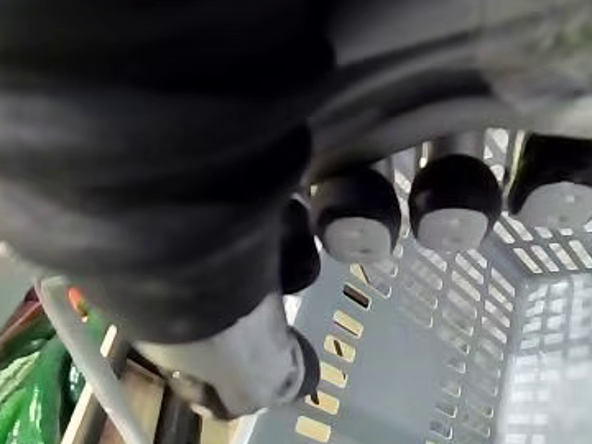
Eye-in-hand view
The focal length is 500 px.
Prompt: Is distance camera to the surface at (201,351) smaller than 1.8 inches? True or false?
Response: False.

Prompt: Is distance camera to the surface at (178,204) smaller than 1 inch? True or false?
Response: False.

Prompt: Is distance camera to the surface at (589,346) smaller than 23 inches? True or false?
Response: True.

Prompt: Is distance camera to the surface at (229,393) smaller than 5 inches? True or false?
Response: True.

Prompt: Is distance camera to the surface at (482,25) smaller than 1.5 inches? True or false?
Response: False.

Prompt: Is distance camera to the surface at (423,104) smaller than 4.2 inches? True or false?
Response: True.

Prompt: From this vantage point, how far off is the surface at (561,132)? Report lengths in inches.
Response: Depth: 3.0 inches.

